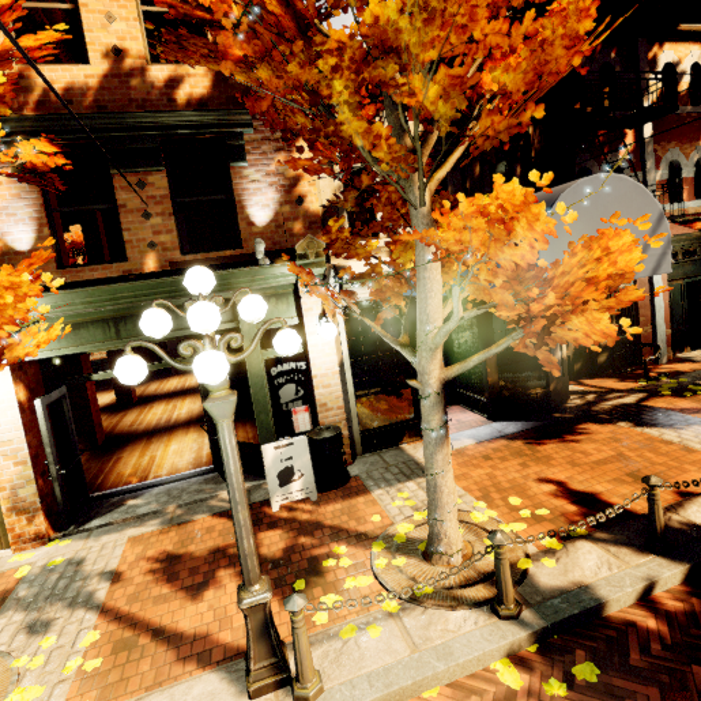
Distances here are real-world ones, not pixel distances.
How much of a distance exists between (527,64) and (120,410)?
1571 cm

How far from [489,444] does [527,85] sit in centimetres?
632

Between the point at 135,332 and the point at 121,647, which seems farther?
the point at 135,332

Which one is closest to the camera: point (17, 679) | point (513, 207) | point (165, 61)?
point (513, 207)

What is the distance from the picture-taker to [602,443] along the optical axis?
779 cm

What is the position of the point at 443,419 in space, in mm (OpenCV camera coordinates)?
(1051, 775, 5011)

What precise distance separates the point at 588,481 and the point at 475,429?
8.91 ft

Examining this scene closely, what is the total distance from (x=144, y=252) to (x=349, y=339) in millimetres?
3837

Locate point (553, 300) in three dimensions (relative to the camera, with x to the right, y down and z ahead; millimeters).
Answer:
(1515, -384, 3241)

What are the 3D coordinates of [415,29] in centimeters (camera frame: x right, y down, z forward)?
(53, -260, 336)

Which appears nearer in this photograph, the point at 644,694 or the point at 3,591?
the point at 644,694

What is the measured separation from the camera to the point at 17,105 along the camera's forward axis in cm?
622

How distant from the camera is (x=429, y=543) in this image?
5.43m

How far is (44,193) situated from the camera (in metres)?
6.52

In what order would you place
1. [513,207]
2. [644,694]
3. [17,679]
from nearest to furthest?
[513,207]
[644,694]
[17,679]

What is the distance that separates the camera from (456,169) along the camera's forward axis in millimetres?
8724

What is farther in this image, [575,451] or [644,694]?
[575,451]

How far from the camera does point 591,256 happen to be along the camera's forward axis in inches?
131

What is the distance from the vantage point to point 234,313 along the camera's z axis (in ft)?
24.8

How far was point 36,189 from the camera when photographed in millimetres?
6423

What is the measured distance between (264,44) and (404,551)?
573 cm

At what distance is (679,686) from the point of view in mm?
3663

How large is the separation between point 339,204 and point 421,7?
1.85 m
